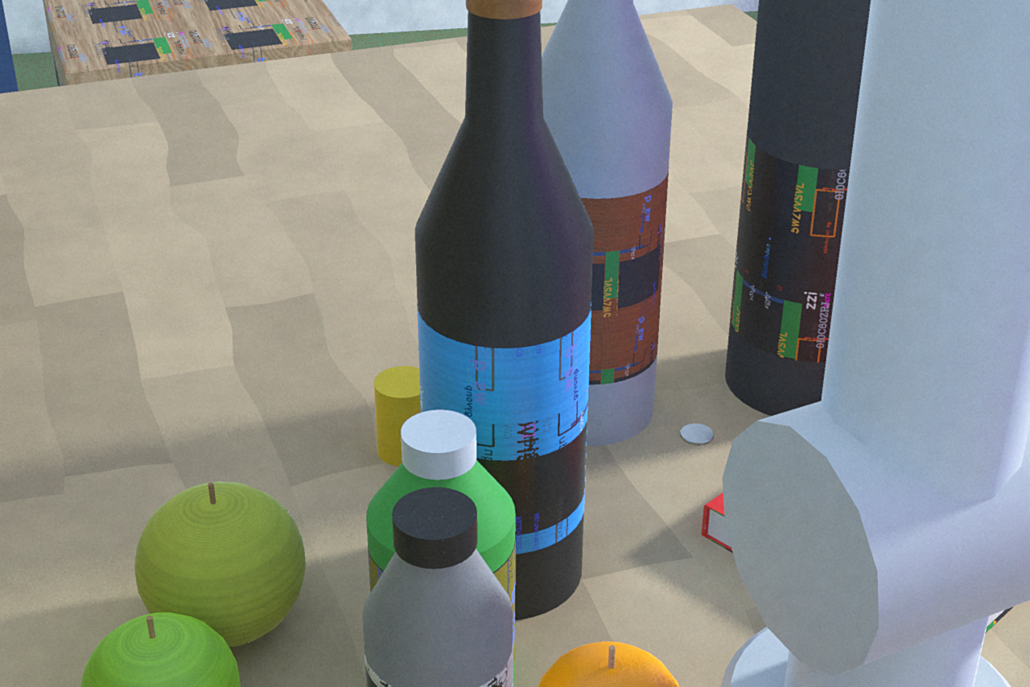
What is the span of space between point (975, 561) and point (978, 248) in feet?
0.386

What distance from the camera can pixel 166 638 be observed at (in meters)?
0.615

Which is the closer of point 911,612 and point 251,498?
point 911,612

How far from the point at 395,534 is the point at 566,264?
0.148 m

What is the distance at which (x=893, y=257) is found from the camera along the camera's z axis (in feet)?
1.584

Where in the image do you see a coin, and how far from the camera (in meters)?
[697,434], 0.837 meters

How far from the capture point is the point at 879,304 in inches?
19.47

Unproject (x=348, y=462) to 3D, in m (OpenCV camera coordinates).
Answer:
(-0.090, 0.064, 0.818)

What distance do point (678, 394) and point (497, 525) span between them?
0.283 metres

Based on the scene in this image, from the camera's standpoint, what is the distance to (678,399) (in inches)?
34.29

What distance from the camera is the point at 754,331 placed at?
0.840 m

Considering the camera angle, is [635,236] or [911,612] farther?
[635,236]

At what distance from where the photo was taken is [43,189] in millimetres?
1100

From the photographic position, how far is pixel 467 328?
0.632 metres

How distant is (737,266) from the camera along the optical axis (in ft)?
2.769

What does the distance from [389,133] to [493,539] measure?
0.631 metres

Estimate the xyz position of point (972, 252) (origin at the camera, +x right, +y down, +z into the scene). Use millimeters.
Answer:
(141, -28, 471)

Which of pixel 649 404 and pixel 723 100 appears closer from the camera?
pixel 649 404
